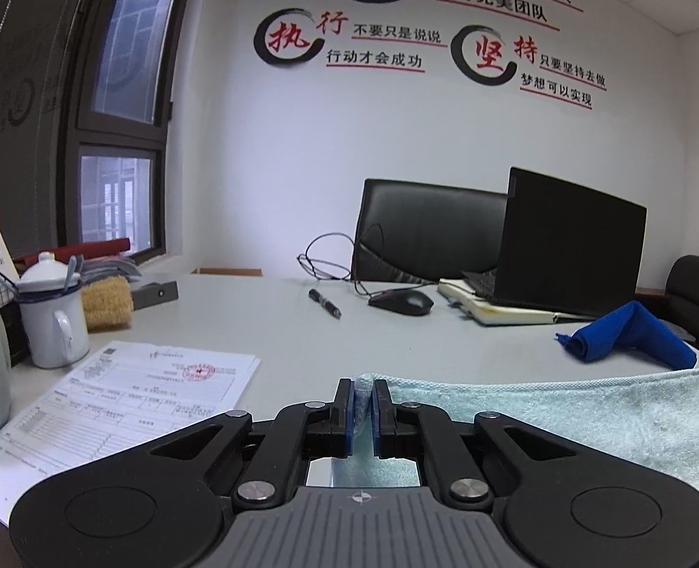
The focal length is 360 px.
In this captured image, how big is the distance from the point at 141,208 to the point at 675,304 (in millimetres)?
3069

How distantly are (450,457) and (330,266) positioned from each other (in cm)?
183.2

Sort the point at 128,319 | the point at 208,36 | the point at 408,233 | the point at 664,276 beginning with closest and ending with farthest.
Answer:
the point at 128,319
the point at 408,233
the point at 208,36
the point at 664,276

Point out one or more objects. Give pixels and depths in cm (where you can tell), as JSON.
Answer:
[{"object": "light blue towel", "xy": [597, 411]}, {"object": "tan sponge", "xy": [105, 300], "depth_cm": 43.7}, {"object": "worktop", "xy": [402, 339], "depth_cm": 47.3}]

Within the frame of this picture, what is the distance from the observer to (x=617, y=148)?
1.688m

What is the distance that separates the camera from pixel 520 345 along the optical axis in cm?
45.6

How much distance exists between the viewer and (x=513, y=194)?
1.682 feet

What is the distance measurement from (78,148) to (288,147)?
1.070 m

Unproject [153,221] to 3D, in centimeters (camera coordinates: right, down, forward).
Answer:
(-95.8, -31.2, 157.6)

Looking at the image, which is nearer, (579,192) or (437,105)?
(579,192)

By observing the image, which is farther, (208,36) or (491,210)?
(208,36)

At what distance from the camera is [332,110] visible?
1715mm

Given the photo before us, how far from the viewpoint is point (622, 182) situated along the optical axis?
68.30 inches

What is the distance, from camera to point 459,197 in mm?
1077

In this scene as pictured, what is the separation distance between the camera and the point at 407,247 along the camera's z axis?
104.6 cm

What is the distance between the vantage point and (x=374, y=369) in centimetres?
39.1

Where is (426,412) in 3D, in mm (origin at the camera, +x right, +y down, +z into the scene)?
(23, 38, 100)
